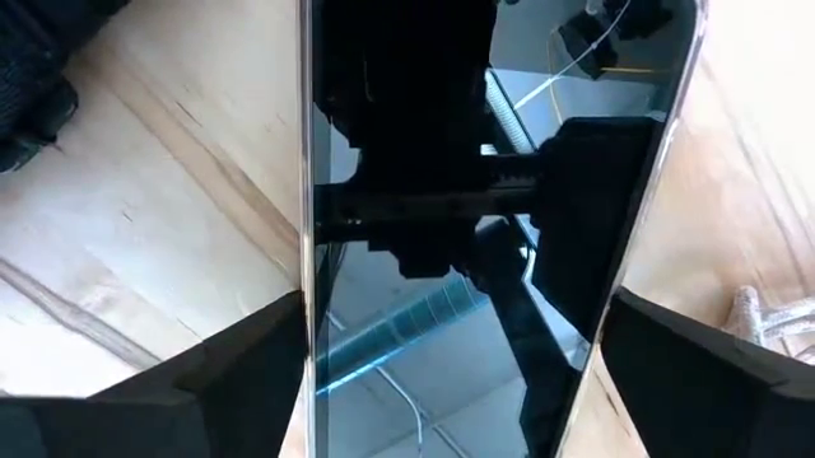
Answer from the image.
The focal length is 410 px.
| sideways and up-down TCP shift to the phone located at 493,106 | 0.01 meters to the right and 0.05 meters up |
